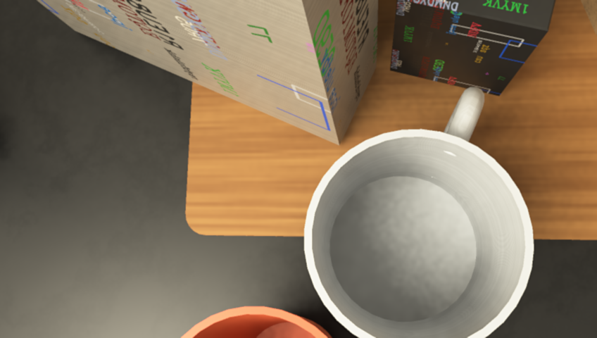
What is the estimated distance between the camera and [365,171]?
27.5 cm

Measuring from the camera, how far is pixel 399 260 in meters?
0.313

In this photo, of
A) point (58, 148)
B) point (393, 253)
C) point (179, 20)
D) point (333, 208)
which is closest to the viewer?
point (179, 20)

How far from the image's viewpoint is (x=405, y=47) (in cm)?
29.6

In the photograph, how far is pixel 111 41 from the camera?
1.129 ft

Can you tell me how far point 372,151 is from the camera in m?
0.236

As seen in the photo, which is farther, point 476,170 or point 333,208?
point 333,208

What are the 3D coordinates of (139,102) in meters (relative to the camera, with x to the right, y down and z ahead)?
(-0.103, -0.043, 0.356)

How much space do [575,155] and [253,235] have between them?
191mm

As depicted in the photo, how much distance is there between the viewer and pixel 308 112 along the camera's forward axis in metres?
0.282

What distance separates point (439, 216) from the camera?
1.031 feet

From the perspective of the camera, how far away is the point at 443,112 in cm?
32.8

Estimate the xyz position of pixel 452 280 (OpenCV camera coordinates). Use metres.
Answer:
(0.086, 0.062, 0.307)

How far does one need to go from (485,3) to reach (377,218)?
13.2 centimetres

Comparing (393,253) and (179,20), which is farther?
(393,253)

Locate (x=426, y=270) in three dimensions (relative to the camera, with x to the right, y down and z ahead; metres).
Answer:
(0.072, 0.057, 0.310)

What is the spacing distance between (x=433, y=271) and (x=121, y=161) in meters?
0.202

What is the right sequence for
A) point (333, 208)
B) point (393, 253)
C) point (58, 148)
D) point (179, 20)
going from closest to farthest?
1. point (179, 20)
2. point (333, 208)
3. point (393, 253)
4. point (58, 148)

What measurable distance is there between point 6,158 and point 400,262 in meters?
0.260

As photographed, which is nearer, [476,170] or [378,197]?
[476,170]

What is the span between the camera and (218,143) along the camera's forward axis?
343 mm

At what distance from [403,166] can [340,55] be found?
3.39 inches

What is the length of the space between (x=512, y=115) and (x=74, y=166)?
0.272 m
